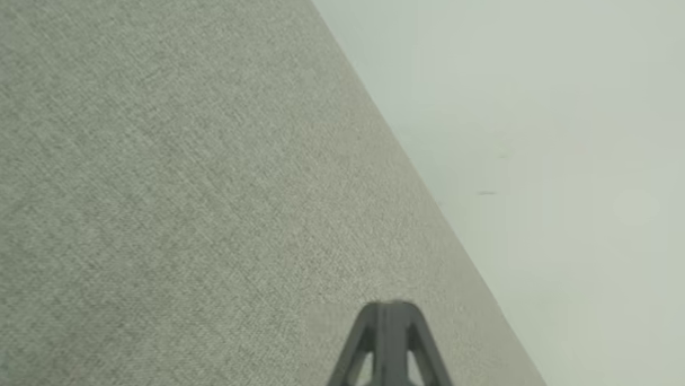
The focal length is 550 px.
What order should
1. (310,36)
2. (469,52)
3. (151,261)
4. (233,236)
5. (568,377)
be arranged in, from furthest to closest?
(568,377) → (469,52) → (310,36) → (233,236) → (151,261)

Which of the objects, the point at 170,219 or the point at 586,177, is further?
the point at 586,177

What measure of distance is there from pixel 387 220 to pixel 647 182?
40.6 cm

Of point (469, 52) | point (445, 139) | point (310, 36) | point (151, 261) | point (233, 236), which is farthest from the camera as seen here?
point (445, 139)

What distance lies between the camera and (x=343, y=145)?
29.7 centimetres

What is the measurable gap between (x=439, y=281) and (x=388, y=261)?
6.0cm

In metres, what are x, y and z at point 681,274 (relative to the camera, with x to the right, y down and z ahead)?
(0.399, 0.095, 0.617)

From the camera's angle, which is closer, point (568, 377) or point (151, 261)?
point (151, 261)

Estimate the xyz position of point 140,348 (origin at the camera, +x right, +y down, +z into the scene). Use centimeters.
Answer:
(-5.6, 4.3, 15.2)

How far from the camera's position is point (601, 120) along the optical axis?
1.832ft

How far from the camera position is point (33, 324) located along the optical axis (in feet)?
0.437

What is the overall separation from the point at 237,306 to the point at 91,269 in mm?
51

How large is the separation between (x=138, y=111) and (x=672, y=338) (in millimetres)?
713

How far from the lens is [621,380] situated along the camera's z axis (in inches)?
28.12

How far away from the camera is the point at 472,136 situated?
59.9 cm

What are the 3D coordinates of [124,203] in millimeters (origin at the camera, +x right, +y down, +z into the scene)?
(-64, 3, 166)

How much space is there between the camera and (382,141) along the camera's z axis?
1.133 feet

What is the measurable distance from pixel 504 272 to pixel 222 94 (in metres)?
0.529

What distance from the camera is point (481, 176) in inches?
24.36

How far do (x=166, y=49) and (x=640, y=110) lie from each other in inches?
19.42

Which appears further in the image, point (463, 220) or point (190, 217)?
point (463, 220)

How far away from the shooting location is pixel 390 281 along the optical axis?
0.924 ft

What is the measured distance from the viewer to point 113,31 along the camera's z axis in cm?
19.1
